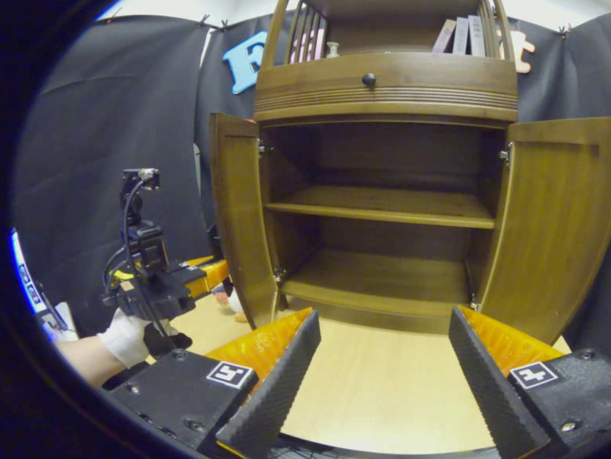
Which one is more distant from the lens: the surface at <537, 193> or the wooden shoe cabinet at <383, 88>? the wooden shoe cabinet at <383, 88>
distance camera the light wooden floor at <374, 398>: approx. 0.415 m
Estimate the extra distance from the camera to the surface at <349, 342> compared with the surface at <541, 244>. approx. 0.383 m
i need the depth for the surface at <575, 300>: approx. 0.133 m
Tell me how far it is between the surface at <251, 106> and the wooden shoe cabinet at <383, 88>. approx. 0.743 m
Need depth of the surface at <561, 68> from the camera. approx. 0.422 m
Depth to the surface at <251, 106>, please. approx. 0.948 m
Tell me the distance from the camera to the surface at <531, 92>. approx. 0.559 m
